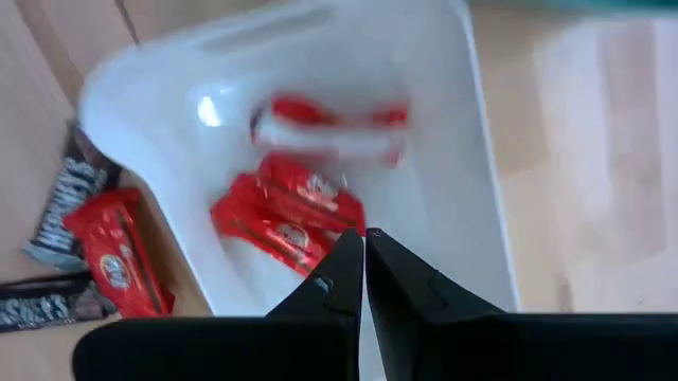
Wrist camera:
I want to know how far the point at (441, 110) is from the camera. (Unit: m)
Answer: 0.210 m
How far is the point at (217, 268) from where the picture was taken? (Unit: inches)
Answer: 8.3 in
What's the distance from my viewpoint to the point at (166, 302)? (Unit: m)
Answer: 0.196 m
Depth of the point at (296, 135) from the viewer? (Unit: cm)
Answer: 17.9 cm
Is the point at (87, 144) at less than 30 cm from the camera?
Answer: yep
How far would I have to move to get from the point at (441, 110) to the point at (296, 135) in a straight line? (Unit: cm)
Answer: 9.2 cm
